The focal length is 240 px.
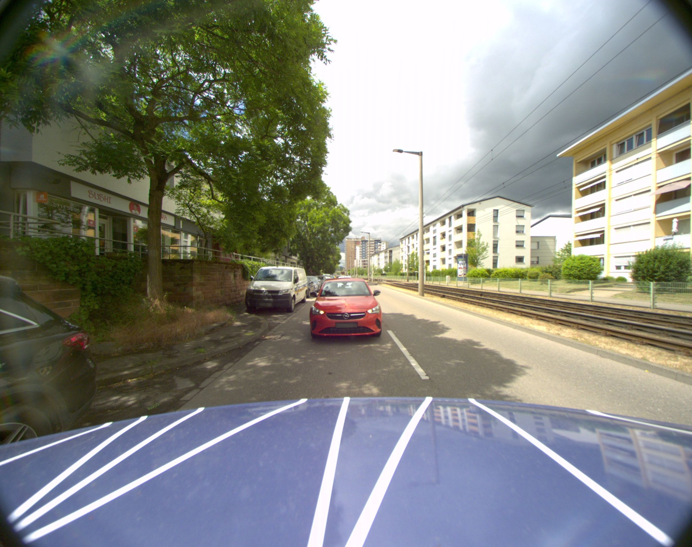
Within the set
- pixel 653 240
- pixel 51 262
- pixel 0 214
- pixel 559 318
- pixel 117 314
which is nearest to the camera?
pixel 51 262

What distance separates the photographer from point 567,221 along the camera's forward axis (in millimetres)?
42290

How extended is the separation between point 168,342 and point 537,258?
55.4 m

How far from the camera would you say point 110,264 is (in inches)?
252

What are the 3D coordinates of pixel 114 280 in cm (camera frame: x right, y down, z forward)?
(-583, 10, 609)

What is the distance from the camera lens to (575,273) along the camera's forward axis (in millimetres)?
21100

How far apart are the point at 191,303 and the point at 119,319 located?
229 centimetres

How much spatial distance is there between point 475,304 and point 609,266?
20.9m

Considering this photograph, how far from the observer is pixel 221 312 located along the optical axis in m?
8.12

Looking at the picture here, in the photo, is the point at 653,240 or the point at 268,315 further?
the point at 653,240

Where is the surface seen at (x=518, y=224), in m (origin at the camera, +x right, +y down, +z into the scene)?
(30.19, -9.13, 42.80)

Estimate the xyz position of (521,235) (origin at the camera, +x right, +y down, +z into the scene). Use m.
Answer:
(30.65, -7.23, 42.86)

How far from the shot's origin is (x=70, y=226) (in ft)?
40.9

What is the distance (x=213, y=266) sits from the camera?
8.90 metres

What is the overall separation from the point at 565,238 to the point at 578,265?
29.1 m

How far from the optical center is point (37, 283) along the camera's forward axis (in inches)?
152

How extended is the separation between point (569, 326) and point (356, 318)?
684 cm

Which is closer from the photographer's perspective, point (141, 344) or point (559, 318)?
point (141, 344)

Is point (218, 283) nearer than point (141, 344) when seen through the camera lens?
No

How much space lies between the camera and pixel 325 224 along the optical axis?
2986cm

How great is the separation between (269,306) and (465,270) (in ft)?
103

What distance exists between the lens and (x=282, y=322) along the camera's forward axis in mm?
8490

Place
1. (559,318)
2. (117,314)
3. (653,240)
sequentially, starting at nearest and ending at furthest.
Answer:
(117,314) → (559,318) → (653,240)
